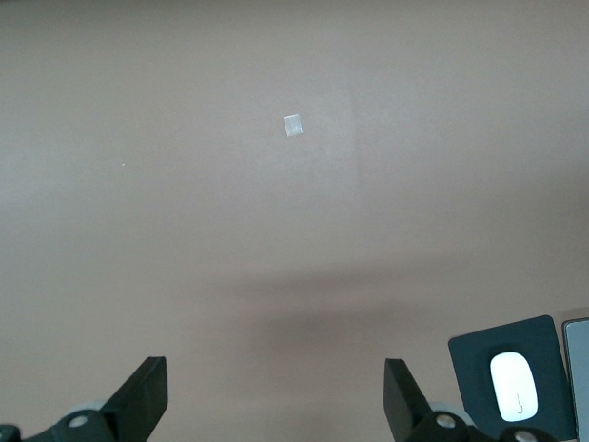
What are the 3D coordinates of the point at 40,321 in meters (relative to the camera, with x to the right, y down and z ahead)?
(-0.435, 0.172, 0.629)

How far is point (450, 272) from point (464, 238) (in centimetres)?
5.7

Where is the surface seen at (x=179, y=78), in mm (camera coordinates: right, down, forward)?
(-178, -220, 575)

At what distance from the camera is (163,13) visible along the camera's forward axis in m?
0.57

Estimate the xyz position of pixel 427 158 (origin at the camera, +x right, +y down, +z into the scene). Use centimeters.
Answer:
(20.0, -9.3, 55.0)

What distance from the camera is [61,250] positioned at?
615mm

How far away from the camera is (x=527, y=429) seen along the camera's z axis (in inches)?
3.77

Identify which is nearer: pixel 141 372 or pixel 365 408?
pixel 141 372

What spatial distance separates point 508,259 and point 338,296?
265mm

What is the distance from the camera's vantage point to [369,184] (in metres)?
0.56

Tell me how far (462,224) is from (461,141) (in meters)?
0.12

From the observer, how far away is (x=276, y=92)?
1.848ft

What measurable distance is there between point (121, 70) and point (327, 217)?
0.40 meters

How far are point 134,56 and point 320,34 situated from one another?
0.950 ft

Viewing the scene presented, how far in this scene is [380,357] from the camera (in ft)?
1.90

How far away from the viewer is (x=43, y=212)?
61.3cm

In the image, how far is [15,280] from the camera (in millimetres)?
627

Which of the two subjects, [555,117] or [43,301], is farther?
[43,301]

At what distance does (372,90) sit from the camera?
1.804 ft

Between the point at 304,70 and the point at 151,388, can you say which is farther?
the point at 304,70

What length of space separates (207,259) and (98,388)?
30.3 centimetres

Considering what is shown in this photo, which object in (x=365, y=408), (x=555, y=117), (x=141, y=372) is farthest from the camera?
(x=365, y=408)

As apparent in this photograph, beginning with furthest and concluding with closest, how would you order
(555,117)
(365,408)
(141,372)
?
(365,408) → (555,117) → (141,372)
